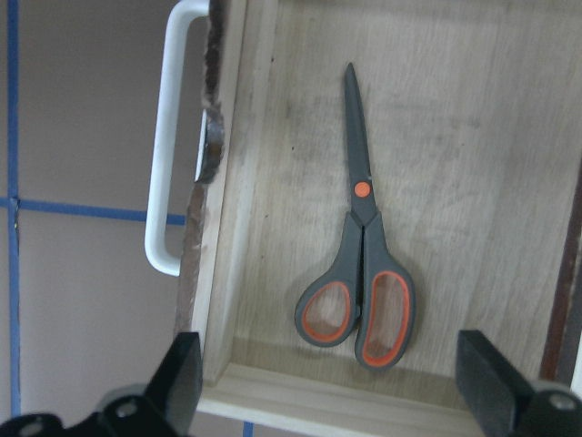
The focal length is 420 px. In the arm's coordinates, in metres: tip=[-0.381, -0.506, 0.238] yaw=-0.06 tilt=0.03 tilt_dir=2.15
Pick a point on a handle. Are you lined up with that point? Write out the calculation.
Handle: pixel (388, 300)
Where the gripper would land: (316, 295)
Offset right in the image ≈ 0.046 m
Offset up in the image ≈ -0.003 m
Image right, in the arm's axes = (cos(yaw), sin(yaw)) = (cos(-0.06), sin(-0.06)) = (0.998, -0.060)
Image up, in the arm's axes = (-sin(yaw), cos(yaw)) = (0.060, 0.998)
Move = offset right × image right + offset up × image up = 0.046 × (0.998, -0.060) + (-0.003) × (0.060, 0.998) = (0.046, -0.006) m
Target = tip + move = (-0.381, -0.506) + (0.046, -0.006) = (-0.335, -0.512) m
Distance to move = √(0.046² + (-0.006)²) = 0.046 m
Lined up (within 0.02 m)? 0.046 ≥ 0.02, so no
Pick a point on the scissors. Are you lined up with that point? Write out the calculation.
Scissors: pixel (366, 289)
Where the gripper would land: (316, 295)
Offset right in the image ≈ 0.032 m
Offset up in the image ≈ 0.006 m
Image right, in the arm's axes = (cos(yaw), sin(yaw)) = (cos(-0.06), sin(-0.06)) = (0.998, -0.060)
Image up, in the arm's axes = (-sin(yaw), cos(yaw)) = (0.060, 0.998)
Move = offset right × image right + offset up × image up = 0.032 × (0.998, -0.060) + 0.006 × (0.060, 0.998) = (0.032, 0.004) m
Target = tip + move = (-0.381, -0.506) + (0.032, 0.004) = (-0.349, -0.502) m
Distance to move = √(0.032² + 0.004²) = 0.032 m
Lined up (within 0.02 m)? 0.032 ≥ 0.02, so no
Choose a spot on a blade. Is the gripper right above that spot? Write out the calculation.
Blade: pixel (358, 159)
Where the gripper would land: (316, 295)
Offset right in the image ≈ 0.027 m
Offset up in the image ≈ 0.087 m
Image right, in the arm's axes = (cos(yaw), sin(yaw)) = (cos(-0.06), sin(-0.06)) = (0.998, -0.060)
Image up, in the arm's axes = (-sin(yaw), cos(yaw)) = (0.060, 0.998)
Move = offset right × image right + offset up × image up = 0.027 × (0.998, -0.060) + 0.087 × (0.060, 0.998) = (0.032, 0.085) m
Target = tip + move = (-0.381, -0.506) + (0.032, 0.085) = (-0.349, -0.421) m
Distance to move = √(0.032² + 0.085²) = 0.091 m
Lined up (within 0.02 m)? 0.091 ≥ 0.02, so no
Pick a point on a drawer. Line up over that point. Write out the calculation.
Drawer: pixel (471, 84)
Where the gripper would land: (316, 295)
Offset right in the image ≈ 0.096 m
Offset up in the image ≈ 0.131 m
Image right, in the arm's axes = (cos(yaw), sin(yaw)) = (cos(-0.06), sin(-0.06)) = (0.998, -0.060)
Image up, in the arm's axes = (-sin(yaw), cos(yaw)) = (0.060, 0.998)
Move = offset right × image right + offset up × image up = 0.096 × (0.998, -0.060) + 0.131 × (0.060, 0.998) = (0.104, 0.125) m
Target = tip + move = (-0.381, -0.506) + (0.104, 0.125) = (-0.277, -0.381) m
Distance to move = √(0.104² + 0.125²) = 0.163 m
Lined up to begin with (within 0.02 m)? 0.163 ≥ 0.02, so no
